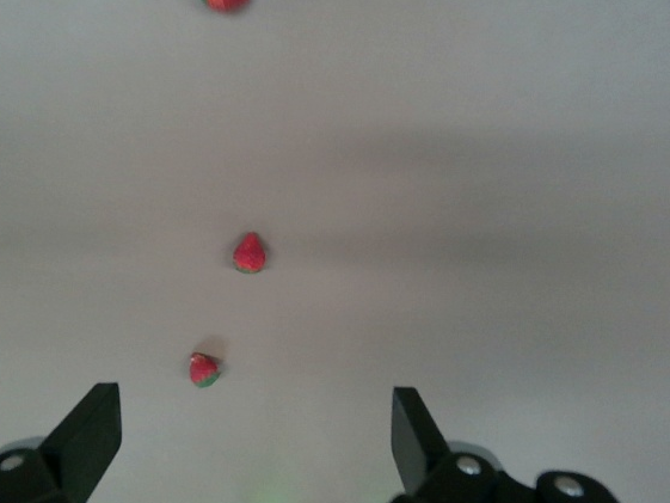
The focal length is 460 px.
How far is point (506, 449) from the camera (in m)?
0.573
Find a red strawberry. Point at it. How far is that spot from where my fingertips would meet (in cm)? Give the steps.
Where the fingertips would meet: at (260, 394), depth ≈ 16.4 cm
Red strawberry: at (249, 257), depth ≈ 44.7 cm
Forward = object depth - fingertip depth = 44.7 - 16.4 = 28.3 cm
Right of the fingertips ≈ -3.0 cm
Down from the fingertips ≈ -3.0 cm
Distance = √(forward² + right² + down²) = √(28.3² + (-3.0)² + (-3.0)²) = 28.6 cm
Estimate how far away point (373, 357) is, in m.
0.517
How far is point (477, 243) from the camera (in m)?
0.466
